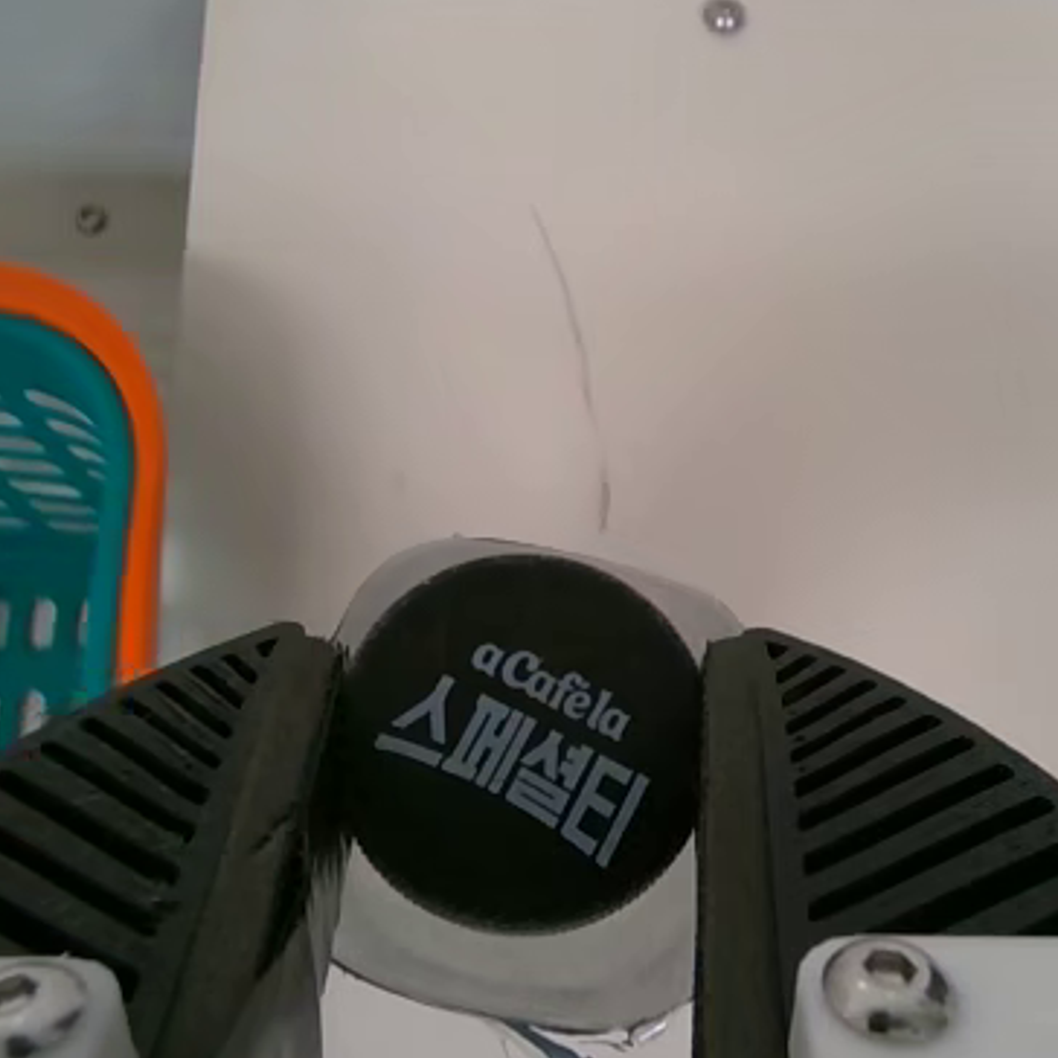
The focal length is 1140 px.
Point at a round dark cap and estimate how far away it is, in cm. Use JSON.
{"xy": [524, 693], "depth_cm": 11.2}
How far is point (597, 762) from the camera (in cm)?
11.1
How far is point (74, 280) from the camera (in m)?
0.489
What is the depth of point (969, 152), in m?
0.376
